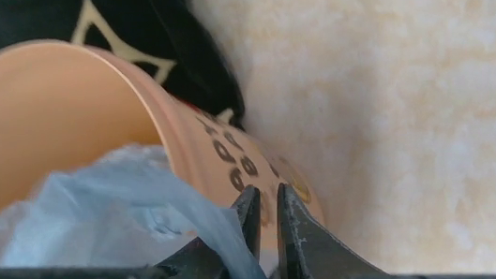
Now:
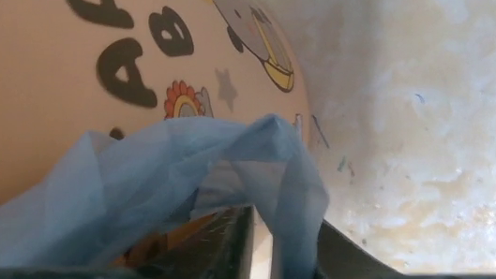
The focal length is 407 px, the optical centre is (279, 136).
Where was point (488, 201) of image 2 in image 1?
out of view
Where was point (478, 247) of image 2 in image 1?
out of view
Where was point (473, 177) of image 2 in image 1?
out of view
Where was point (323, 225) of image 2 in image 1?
on the gripper
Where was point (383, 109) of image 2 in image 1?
out of view
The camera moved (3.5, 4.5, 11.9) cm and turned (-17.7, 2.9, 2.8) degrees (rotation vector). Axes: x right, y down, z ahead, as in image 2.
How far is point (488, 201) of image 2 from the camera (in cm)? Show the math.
Same point in image 1: out of view, so can't triangulate
Depth ≈ 24.0 cm
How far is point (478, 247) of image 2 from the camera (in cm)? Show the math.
Same point in image 1: out of view, so can't triangulate
Depth ≈ 24.5 cm
